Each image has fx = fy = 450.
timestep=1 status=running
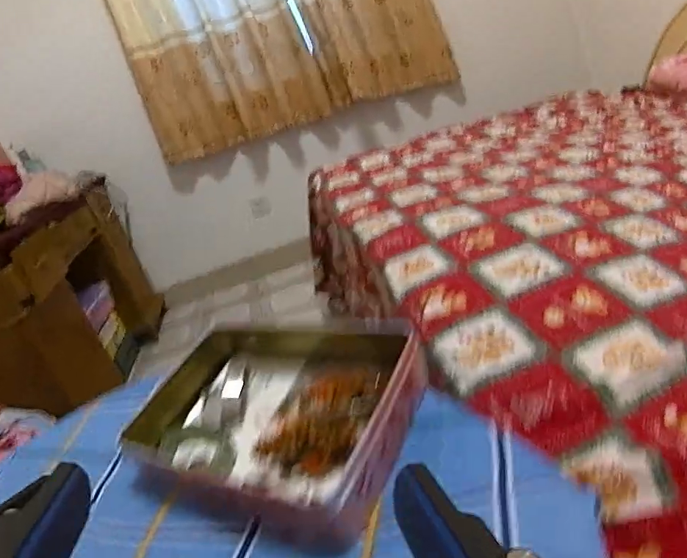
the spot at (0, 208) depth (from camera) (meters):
1.23
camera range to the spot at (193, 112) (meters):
1.91
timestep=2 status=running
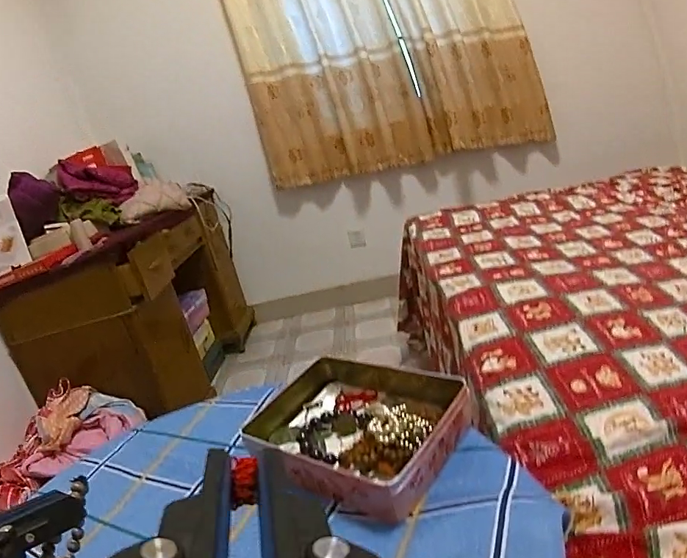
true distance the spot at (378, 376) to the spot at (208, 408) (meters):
0.24
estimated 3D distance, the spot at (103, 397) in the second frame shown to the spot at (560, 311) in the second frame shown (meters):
1.32
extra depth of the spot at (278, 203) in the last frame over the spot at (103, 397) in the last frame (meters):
1.05
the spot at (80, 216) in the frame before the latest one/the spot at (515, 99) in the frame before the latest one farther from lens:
spot at (515, 99) in the frame before the latest one
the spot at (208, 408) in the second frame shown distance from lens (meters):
0.57
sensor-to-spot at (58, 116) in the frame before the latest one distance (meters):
1.78
